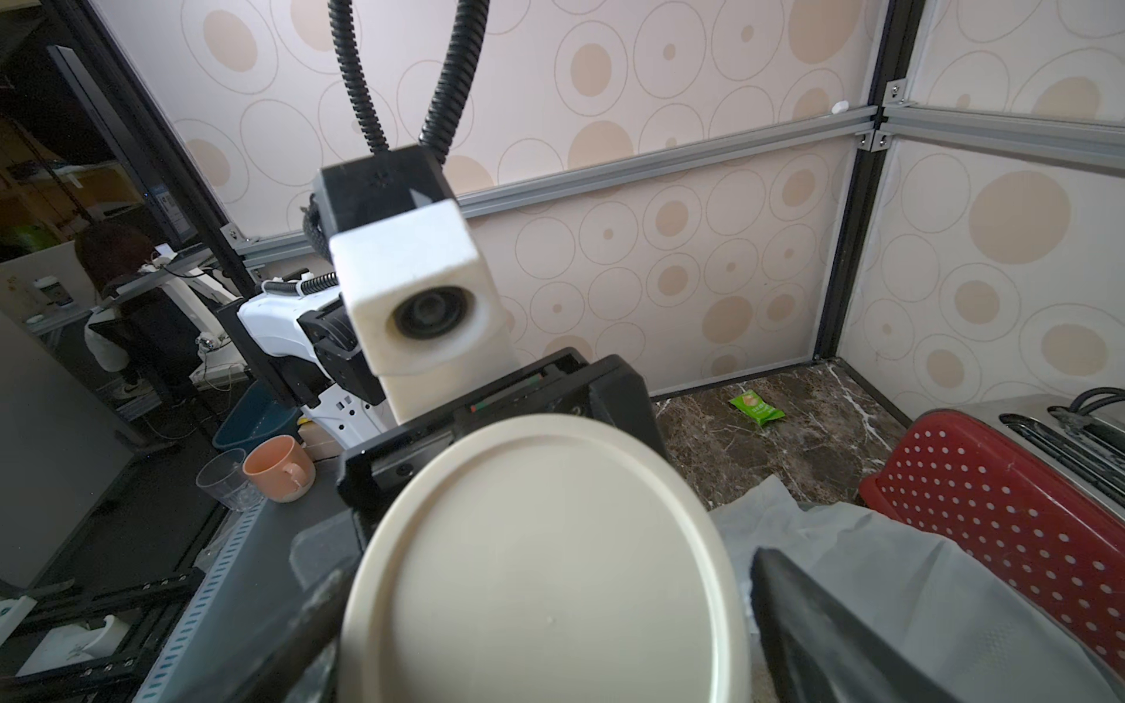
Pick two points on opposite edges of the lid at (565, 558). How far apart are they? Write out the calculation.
Real size ~ 7.6 cm
Opposite edges: (362, 558), (728, 558)
Size in the image = 728 - 362 = 366 px
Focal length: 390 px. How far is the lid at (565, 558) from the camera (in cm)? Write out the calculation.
Distance = focal length * real size / size in the image = 390 * 7.6 / 366 = 8.1 cm
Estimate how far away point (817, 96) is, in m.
0.605
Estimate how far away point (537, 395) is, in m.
0.149
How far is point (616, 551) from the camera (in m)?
0.086
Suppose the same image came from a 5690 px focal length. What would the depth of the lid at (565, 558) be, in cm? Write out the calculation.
Distance = focal length * real size / size in the image = 5690 * 7.6 / 366 = 118.2 cm
